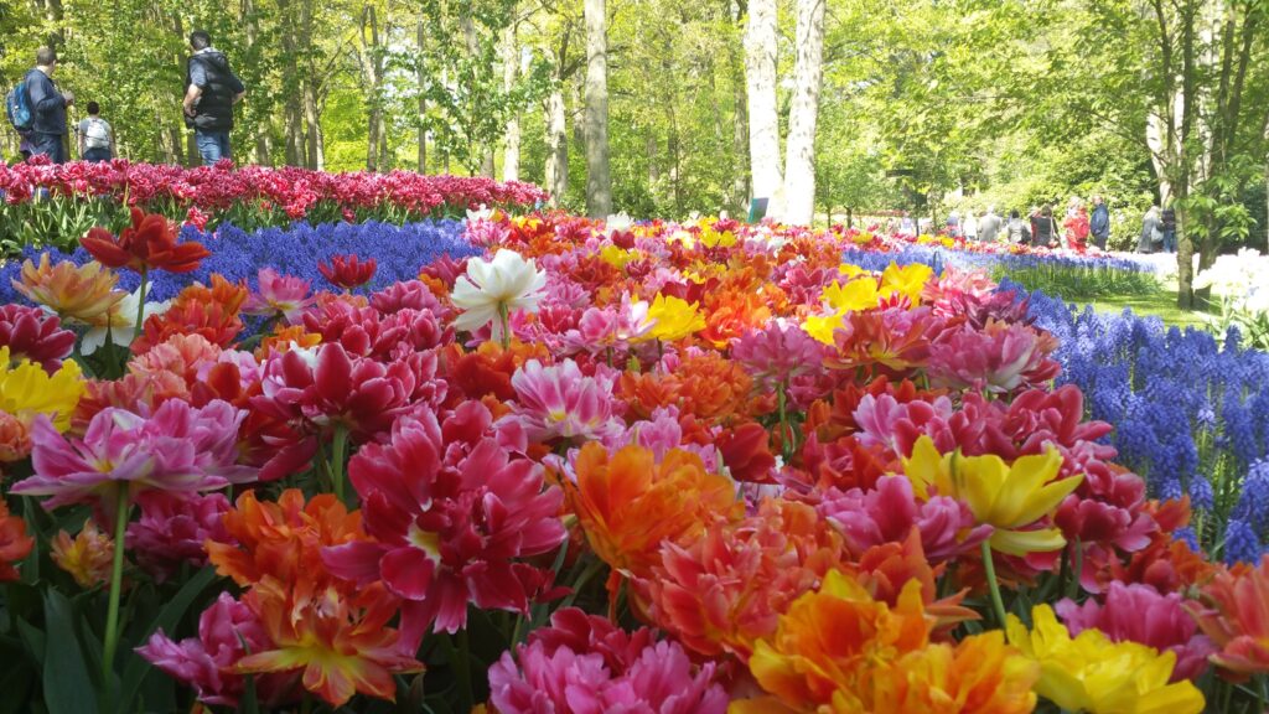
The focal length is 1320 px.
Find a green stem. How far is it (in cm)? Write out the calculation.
Position in the image: (114, 584)
Opposite edges: (107, 689), (124, 482)
Span in pixels = √((124 − 107)² + (689 − 482)²) = 208 px
Real span ≈ 10.1 cm
Distance = focal length × real span ÷ span in pixels = 1320 × 10.1 ÷ 208 = 64.1 cm
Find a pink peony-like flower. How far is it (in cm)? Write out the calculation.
Position in the image: (450, 521)
Opposite edges: (429, 412), (460, 627)
Span in pixels = √((460 − 429)² + (627 − 412)²) = 217 px
Real span ≈ 10.2 cm
Distance = focal length × real span ÷ span in pixels = 1320 × 10.2 ÷ 217 = 62.0 cm
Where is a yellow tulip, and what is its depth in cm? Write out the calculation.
Position in the image: (998, 492)
Opposite edges: (905, 459), (1065, 539)
Span in pixels = √((1065 − 905)² + (539 − 459)²) = 179 px
Real span ≈ 8.7 cm
Distance = focal length × real span ÷ span in pixels = 1320 × 8.7 ÷ 179 = 64.2 cm
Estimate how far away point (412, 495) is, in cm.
62.4
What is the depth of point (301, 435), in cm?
78.2
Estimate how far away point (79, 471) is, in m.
0.65
